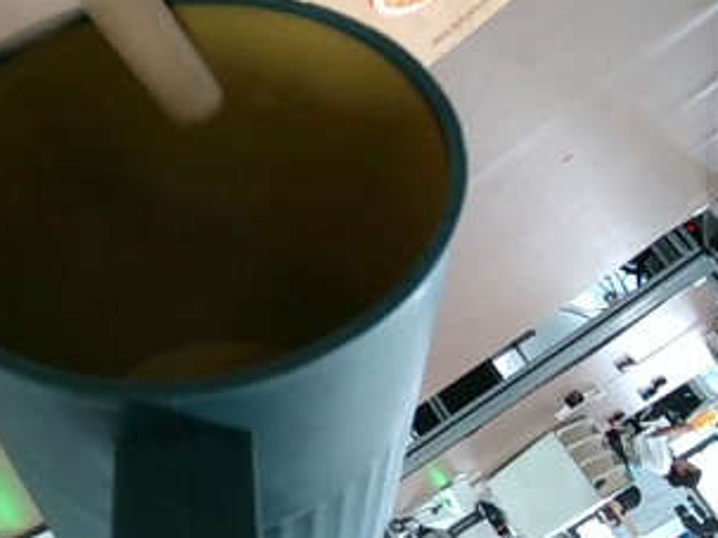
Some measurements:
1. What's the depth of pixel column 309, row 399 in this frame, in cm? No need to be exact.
12 cm
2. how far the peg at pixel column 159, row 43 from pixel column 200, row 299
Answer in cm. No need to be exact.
7 cm
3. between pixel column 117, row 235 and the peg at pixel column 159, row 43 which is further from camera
pixel column 117, row 235
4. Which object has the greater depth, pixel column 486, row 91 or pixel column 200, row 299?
pixel column 486, row 91
